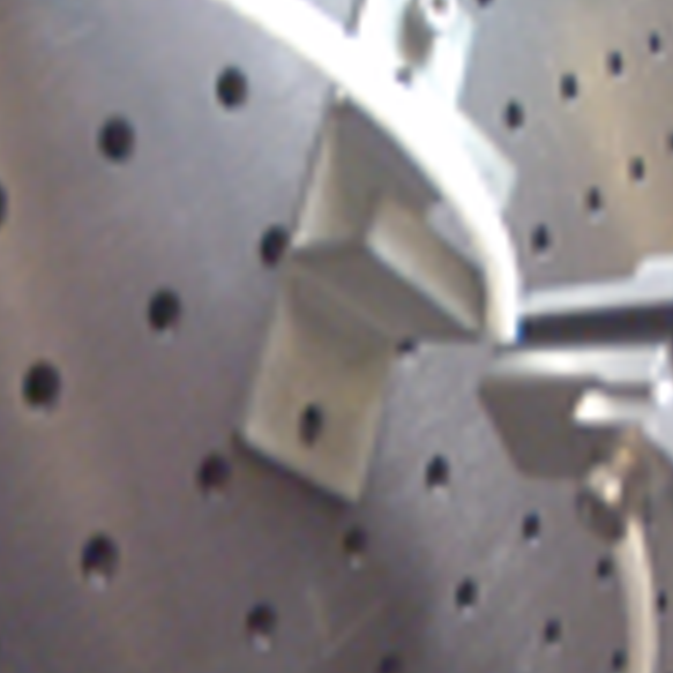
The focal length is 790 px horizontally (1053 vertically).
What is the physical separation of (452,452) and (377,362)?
28mm

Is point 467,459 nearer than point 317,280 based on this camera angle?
No

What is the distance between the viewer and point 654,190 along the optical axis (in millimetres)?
223

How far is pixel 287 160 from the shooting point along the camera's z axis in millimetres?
151

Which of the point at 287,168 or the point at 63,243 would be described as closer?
the point at 63,243

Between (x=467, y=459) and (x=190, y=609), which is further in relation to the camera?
(x=467, y=459)

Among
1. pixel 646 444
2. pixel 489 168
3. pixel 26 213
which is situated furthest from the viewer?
pixel 489 168

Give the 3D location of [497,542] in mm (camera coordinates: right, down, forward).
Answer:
(38, 37, 183)

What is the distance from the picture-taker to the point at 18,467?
0.397ft

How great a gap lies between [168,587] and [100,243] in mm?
47

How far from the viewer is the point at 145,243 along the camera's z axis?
0.134 meters

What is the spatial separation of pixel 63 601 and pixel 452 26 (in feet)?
0.397

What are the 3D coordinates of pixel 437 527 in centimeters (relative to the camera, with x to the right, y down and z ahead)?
(2.2, 3.2, 17.2)

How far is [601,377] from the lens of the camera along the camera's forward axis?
10.9 cm

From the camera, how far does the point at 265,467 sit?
14.7 centimetres

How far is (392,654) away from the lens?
166 millimetres

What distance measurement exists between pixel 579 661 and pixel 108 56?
0.541 ft

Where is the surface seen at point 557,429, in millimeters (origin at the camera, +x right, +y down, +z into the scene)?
(35, 11, 123)

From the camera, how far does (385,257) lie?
0.424 ft

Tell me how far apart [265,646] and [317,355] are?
4.4cm

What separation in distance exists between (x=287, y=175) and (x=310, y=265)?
1.5cm

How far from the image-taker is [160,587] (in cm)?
13.5

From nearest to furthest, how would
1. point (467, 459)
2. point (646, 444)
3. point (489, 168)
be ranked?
point (646, 444) < point (489, 168) < point (467, 459)
